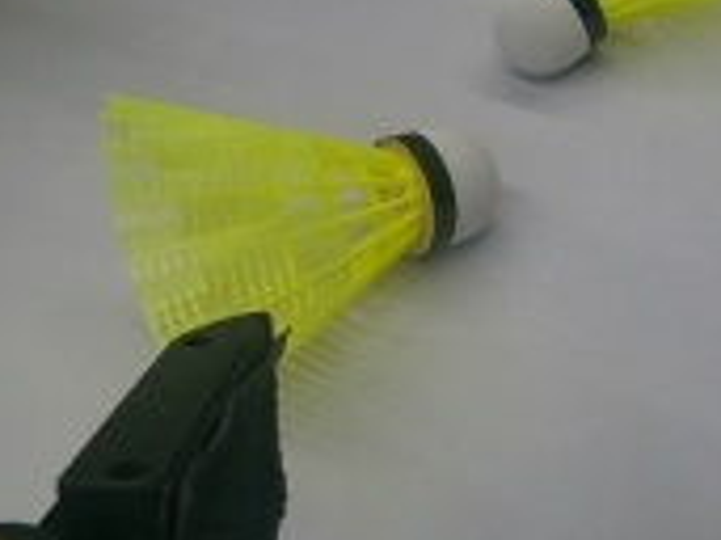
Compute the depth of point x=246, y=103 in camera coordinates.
About 26.6 cm.
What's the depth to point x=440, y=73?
About 25.7 cm.
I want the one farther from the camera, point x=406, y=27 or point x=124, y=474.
Point x=406, y=27.
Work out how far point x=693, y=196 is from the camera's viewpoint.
About 20.7 cm.
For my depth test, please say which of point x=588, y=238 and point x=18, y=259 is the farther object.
Point x=18, y=259.
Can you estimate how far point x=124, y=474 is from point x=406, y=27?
About 22.3 cm.
